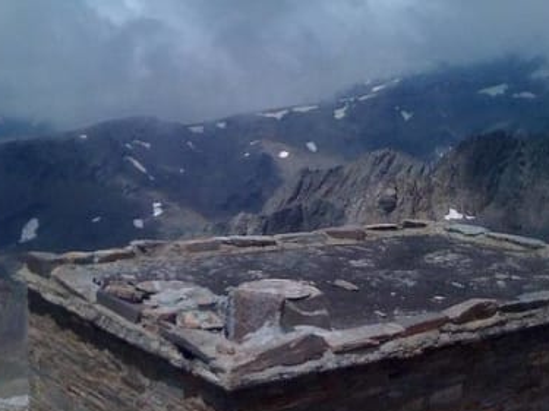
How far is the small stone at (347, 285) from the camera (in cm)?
956.6
